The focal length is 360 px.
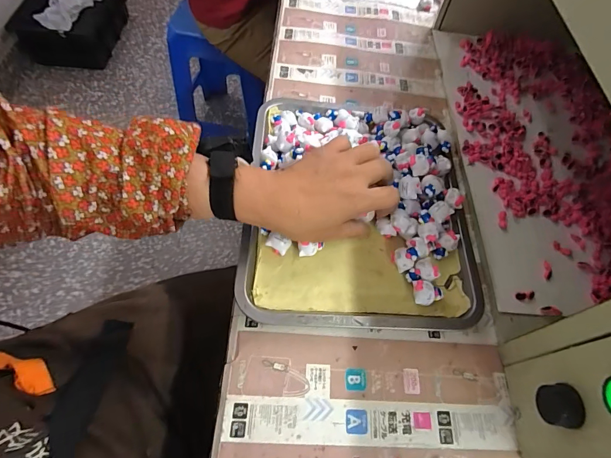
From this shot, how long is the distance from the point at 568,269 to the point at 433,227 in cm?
17.4

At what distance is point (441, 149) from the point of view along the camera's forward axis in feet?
1.533

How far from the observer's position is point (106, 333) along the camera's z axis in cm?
45.4

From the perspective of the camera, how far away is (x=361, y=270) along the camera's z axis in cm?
40.2

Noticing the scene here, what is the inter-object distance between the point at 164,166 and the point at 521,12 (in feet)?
2.149

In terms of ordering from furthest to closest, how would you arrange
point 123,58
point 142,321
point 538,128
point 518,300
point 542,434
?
1. point 123,58
2. point 538,128
3. point 142,321
4. point 518,300
5. point 542,434

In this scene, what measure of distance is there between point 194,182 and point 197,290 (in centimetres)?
23.9

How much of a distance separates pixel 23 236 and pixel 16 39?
1.706 meters

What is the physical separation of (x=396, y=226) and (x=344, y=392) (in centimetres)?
18.2

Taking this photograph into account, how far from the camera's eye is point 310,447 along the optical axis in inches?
12.53

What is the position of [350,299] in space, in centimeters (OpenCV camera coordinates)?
(4.9, 7.6, 38.3)

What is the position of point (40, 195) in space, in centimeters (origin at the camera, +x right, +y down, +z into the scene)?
(-21.8, -2.7, 30.9)

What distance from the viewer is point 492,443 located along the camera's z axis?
330 mm

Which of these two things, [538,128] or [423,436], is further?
[538,128]

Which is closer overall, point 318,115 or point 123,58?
point 318,115

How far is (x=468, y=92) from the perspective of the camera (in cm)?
54.8

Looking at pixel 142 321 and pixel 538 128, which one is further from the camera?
pixel 538 128

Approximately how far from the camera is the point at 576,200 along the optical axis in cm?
46.3

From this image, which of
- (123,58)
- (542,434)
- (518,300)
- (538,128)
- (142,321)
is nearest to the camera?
(542,434)

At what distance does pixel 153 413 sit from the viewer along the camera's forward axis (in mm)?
422

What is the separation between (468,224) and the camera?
450mm

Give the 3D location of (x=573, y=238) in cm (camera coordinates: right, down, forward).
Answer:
(33.4, 1.2, 43.3)

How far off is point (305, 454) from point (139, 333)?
264 millimetres
